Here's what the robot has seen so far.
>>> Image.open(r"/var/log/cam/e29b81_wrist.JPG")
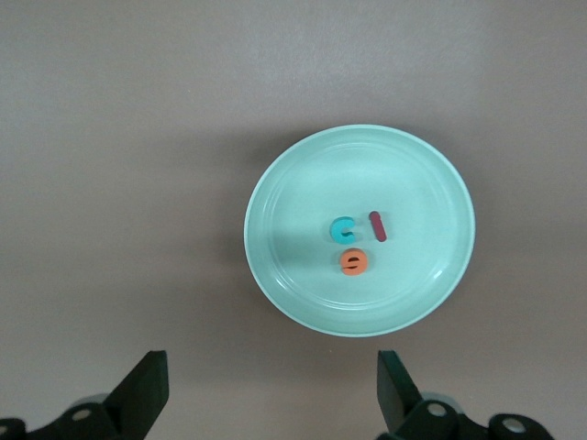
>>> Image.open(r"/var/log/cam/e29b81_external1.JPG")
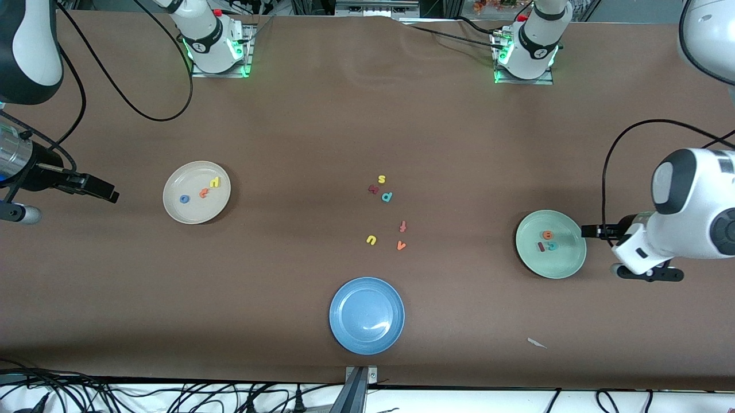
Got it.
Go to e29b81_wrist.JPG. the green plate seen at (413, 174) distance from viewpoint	30.3 cm
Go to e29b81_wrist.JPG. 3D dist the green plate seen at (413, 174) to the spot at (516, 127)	9.4 cm
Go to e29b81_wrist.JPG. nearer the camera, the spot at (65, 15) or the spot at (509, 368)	The spot at (65, 15)
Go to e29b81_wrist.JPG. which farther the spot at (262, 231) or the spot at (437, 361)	The spot at (437, 361)
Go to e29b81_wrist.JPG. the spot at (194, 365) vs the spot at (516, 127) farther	The spot at (194, 365)
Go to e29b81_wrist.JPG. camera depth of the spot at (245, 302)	36.0 cm
